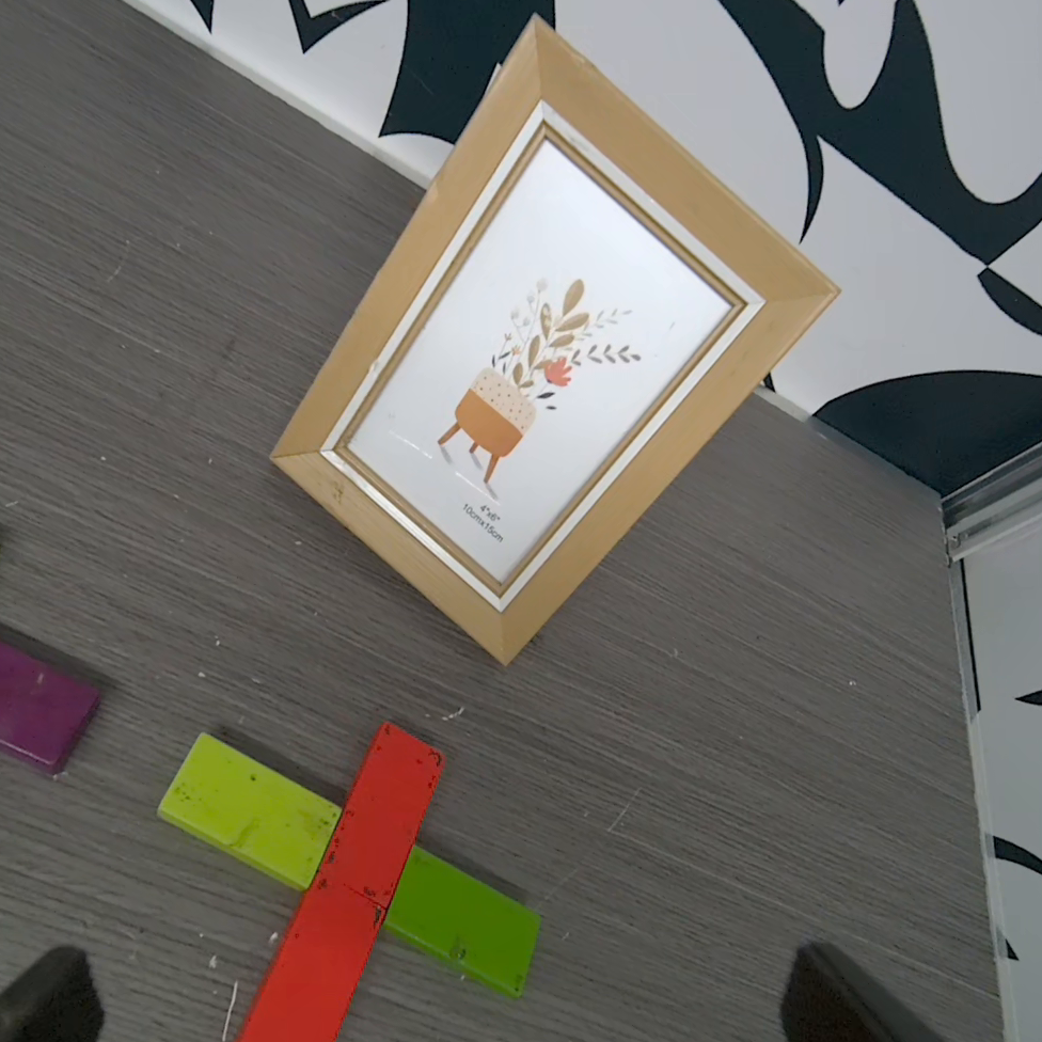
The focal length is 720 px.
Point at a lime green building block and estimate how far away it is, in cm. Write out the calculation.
Location: (232, 802)
Edge pixels: (178, 773), (324, 851)
Size in the image = √((324 − 178)² + (851 − 773)²) = 166 px
Actual size ≈ 5.9 cm
Distance from the camera = focal length × actual size ÷ size in the image = 720 × 5.9 ÷ 166 = 25.6 cm
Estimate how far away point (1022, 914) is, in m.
0.433
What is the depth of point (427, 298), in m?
0.290
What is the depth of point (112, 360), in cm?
33.4
